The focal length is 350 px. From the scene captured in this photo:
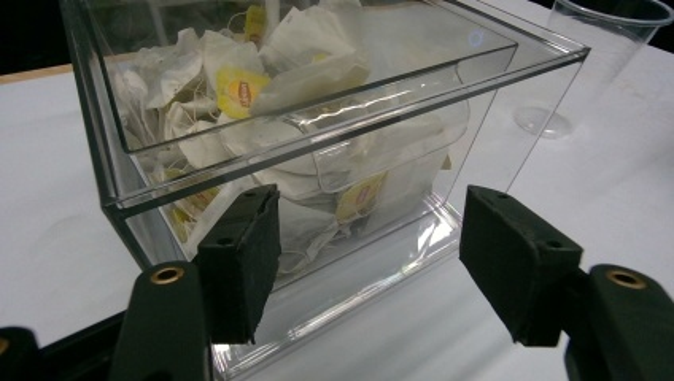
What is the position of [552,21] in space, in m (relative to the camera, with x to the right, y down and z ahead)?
(0.152, -0.120, 0.241)

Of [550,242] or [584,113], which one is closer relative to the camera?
[550,242]

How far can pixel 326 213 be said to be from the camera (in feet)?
0.49

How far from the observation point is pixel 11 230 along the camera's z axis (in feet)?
0.61

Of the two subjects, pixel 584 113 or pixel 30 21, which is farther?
pixel 30 21

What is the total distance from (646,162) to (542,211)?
11.7 cm

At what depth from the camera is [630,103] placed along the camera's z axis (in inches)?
12.63

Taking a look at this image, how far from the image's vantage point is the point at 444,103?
0.10 meters

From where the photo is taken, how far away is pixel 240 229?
0.242 ft

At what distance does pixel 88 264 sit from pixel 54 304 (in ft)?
0.07

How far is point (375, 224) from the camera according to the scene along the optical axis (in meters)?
0.18

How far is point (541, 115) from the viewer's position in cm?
14.1

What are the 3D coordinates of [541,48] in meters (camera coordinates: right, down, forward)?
(0.075, -0.053, 0.126)

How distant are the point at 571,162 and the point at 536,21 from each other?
311mm

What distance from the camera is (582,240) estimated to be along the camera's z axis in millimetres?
206

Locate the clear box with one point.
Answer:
(503, 119)

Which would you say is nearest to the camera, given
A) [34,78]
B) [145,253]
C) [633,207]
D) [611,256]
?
[145,253]

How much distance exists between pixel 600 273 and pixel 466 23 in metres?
0.13
